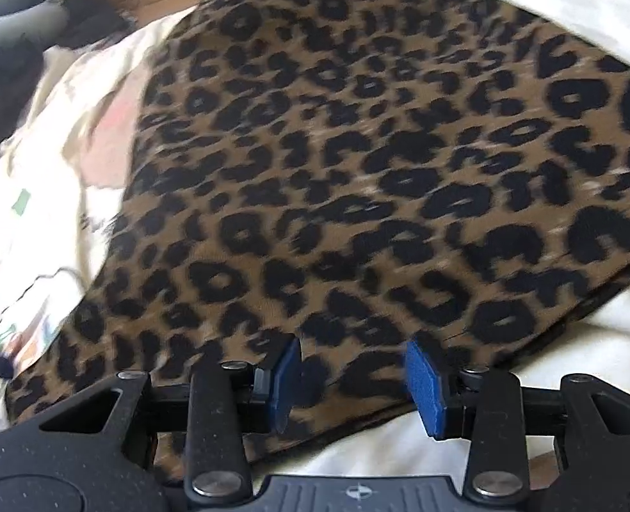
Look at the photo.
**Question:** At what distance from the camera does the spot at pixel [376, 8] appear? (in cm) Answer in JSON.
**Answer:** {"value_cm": 28.4}

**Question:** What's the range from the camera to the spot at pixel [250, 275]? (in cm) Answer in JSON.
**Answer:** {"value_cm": 21.3}

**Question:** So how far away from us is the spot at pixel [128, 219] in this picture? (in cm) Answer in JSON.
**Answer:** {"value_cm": 24.3}

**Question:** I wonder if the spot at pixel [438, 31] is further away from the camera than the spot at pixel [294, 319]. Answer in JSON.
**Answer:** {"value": true}

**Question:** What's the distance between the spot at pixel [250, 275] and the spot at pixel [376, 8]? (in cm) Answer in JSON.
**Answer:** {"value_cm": 19.7}

